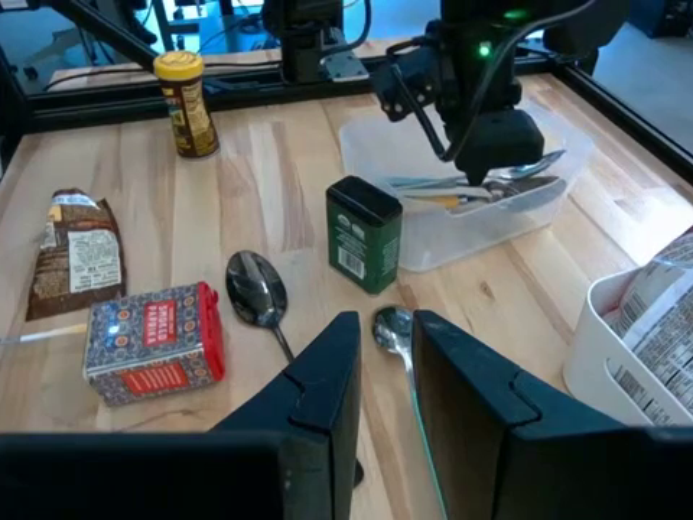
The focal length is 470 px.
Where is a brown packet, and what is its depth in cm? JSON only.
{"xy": [81, 275], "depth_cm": 39.7}
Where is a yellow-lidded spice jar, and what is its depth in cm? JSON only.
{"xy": [176, 65], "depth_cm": 47.0}
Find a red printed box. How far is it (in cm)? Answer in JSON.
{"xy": [155, 348], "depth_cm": 30.3}
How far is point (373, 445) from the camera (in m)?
0.302
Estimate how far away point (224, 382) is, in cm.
33.6
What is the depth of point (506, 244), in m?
0.436
